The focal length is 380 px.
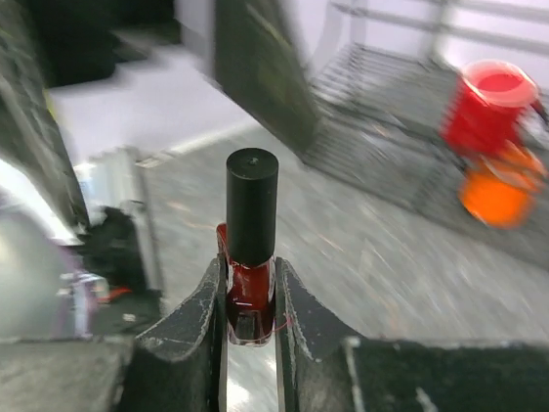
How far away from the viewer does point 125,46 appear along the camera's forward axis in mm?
150

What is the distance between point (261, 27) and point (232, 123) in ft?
2.38

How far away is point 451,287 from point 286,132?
0.52 metres

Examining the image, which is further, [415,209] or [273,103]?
[415,209]

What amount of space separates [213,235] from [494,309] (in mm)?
433

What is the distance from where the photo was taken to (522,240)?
1.908 ft

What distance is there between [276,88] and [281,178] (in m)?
0.59

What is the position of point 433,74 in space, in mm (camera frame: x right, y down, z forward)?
(346, -285, 849)

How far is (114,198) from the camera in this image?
2.357ft

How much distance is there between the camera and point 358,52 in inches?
33.19

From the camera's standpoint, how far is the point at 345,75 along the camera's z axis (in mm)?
871

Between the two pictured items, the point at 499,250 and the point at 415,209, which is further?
the point at 415,209

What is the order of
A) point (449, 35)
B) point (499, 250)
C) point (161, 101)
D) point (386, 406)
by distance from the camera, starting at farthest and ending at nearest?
1. point (449, 35)
2. point (161, 101)
3. point (499, 250)
4. point (386, 406)

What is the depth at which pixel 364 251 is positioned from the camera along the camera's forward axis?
60.0 cm

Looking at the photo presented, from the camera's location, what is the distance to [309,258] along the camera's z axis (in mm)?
602

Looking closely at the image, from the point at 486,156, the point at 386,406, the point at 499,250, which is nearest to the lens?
the point at 386,406

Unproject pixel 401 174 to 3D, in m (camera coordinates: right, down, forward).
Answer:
(0.222, -0.054, 0.680)

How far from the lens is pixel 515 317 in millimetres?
517

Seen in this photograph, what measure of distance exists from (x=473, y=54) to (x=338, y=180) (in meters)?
0.41

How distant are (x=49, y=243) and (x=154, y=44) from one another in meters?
0.65

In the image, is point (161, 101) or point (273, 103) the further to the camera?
point (161, 101)

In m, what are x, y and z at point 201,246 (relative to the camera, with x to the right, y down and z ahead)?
(-0.123, 0.068, 0.637)

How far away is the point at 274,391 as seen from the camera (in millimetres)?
489
